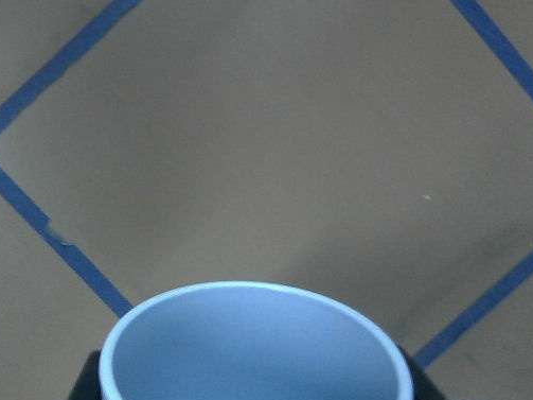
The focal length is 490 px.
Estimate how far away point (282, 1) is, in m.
0.248
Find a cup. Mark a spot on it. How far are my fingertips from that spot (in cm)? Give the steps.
Where the fingertips would meet: pixel (243, 365), depth ≈ 16.0 cm
Cup: pixel (212, 361), depth ≈ 16.5 cm
Ahead = object depth - fingertip depth = 16.5 - 16.0 = 0.5 cm
Right of the fingertips ≈ -1.0 cm
Down from the fingertips ≈ 0.0 cm
Distance = √(ahead² + right² + down²) = √(0.5² + (-1.0)² + 0.0²) = 1.1 cm
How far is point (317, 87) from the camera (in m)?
0.252
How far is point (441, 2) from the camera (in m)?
0.250
